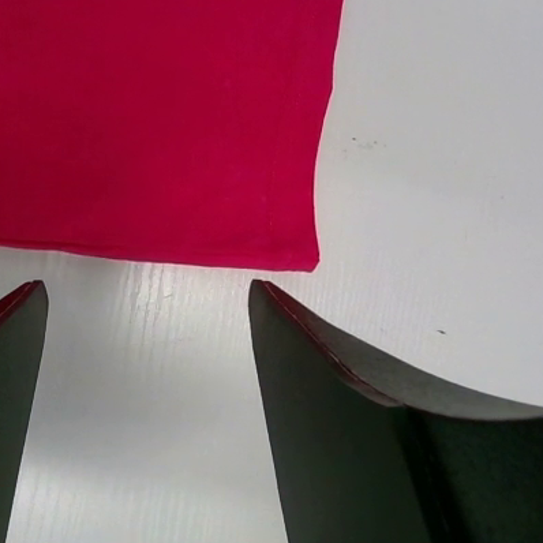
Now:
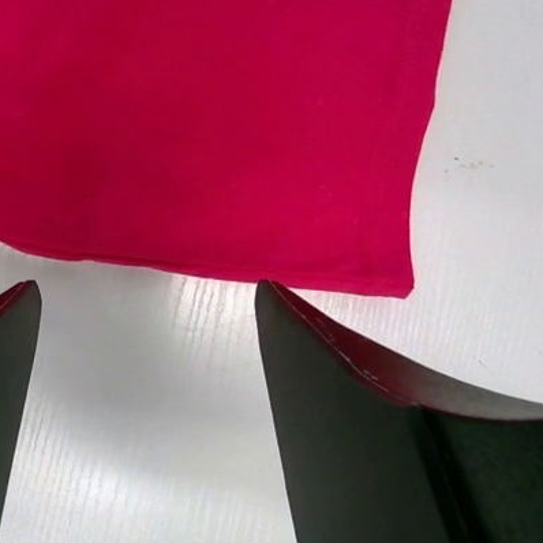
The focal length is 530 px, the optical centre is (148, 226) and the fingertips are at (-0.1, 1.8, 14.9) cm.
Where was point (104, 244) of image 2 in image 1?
[14, 230]
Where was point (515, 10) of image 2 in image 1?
[399, 1]
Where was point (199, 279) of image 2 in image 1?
[112, 260]
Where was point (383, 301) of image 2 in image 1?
[292, 275]
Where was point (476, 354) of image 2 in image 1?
[378, 321]
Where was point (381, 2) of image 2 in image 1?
out of view
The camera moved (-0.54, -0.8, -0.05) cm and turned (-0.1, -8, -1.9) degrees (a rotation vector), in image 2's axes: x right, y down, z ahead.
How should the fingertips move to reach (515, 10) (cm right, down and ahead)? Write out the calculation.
In image 1: (399, 1)
Lens distortion: small
Without the rotation = (399, 1) rotated by (0.1, 8, 1.9) degrees = (505, -8)
Shift in y = -8 - 10 = -18 px
Pixels from centre = -8 - 226 = -234 px
Depth = (focal length * move down - pixels from centre * move ahead) / shift = (530 * (-0.8) - (-234) * (-0.05)) / (-18) = (-424 - 11.7) / (-18) = -435.7 / (-18) = 24.2 cm
Right of the camera ≈ 17.0 cm
Down from the camera ≈ -10.0 cm
Offset = (right, down, depth) - fingertips = (17.0, -10.0, 24.2) - (-0.1, 1.8, 14.9) = (17.1, -11.8, 9.3) cm
Between the fingers? no
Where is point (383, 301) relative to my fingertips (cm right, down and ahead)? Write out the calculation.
In image 1: (292, 275)
Lens distortion: small
Without the rotation = (292, 275) rotated by (0.1, 8, 1.9) degrees = (373, 283)
Shift in y = 283 - 301 = -18 px
Pixels from centre = 283 - 226 = 57 px
Depth = (focal length * move down - pixels from centre * move ahead) / shift = (530 * (-0.8) - 57 * (-0.05)) / (-18) = (-424 - (-2.85)) / (-18) = -421.15 / (-18) = 23.4 cm
Right of the camera = (x - centre x) * depth / focal length = (383 - 148) * 23.4 / 530 = 10.4 cm
Down from the camera = (y - centre y) * depth / focal length = (301 - 226) * 23.4 / 530 = 3.3 cm
Offset = (right, down, depth) - fingertips = (10.4, 3.3, 23.4) - (-0.1, 1.8, 14.9) = (10.5, 1.5, 8.5) cm
Between the fingers? no
